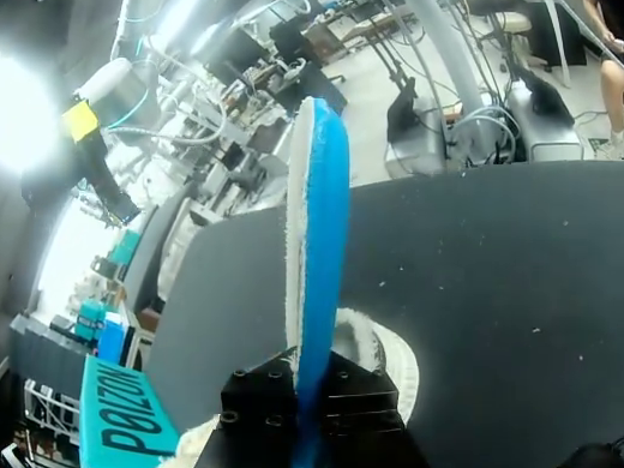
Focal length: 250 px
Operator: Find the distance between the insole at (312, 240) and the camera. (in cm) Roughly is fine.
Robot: Looks like 8 cm.
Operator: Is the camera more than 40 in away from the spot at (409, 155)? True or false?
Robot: false
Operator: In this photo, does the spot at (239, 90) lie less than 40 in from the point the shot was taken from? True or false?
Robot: false
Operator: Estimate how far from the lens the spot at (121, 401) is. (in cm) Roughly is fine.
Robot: Somewhere near 26 cm.
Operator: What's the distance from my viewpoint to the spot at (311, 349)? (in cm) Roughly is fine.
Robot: 8 cm, roughly.
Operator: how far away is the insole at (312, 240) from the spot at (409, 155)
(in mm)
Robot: I get 904 mm.
